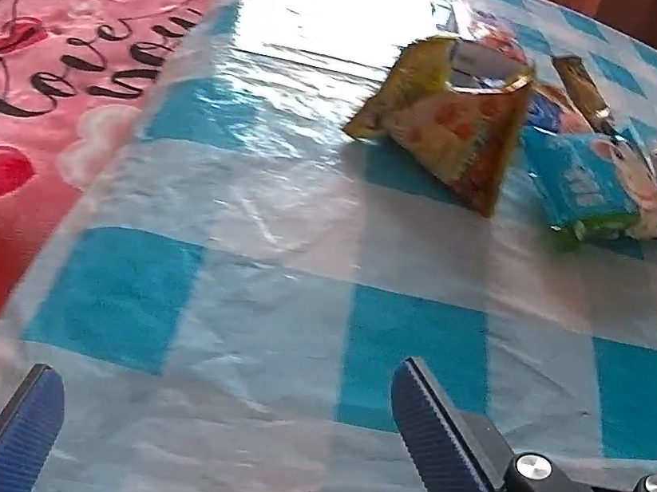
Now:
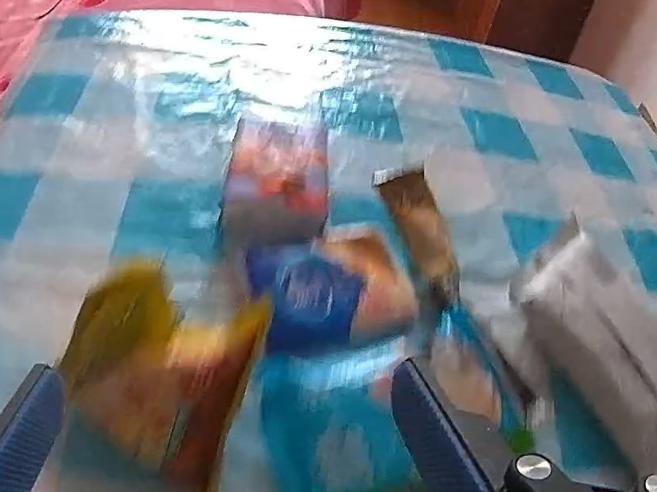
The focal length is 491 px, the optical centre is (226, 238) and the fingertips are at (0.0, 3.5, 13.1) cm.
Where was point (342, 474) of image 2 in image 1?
[585, 198]
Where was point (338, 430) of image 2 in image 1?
[577, 168]
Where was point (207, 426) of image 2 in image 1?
[498, 142]
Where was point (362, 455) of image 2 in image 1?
[595, 188]
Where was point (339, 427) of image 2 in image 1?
[578, 166]
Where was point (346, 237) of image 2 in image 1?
[542, 83]
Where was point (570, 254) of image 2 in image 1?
out of view
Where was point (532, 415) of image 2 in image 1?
out of view
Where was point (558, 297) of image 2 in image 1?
out of view
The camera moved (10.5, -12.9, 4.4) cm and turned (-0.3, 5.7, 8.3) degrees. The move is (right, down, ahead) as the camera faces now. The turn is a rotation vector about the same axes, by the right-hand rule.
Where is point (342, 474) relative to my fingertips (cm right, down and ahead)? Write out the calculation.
Same point in image 1: (585, 198)
Lens distortion: too large to triangulate
Depth ~ 15.7 cm
Right of the camera ~ 4.1 cm
Down from the camera ~ 8.4 cm
Offset = (right, down, depth) - fingertips = (4.1, 8.4, 15.7) - (0.0, 3.5, 13.1) = (4.1, 4.9, 2.6) cm
Between the fingers? no
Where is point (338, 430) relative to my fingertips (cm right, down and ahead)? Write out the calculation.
Same point in image 1: (577, 168)
Lens distortion: too large to triangulate
Depth ~ 16.4 cm
Right of the camera ~ 4.0 cm
Down from the camera ~ 6.9 cm
Offset = (right, down, depth) - fingertips = (4.0, 6.9, 16.4) - (0.0, 3.5, 13.1) = (4.0, 3.4, 3.3) cm
Between the fingers? no
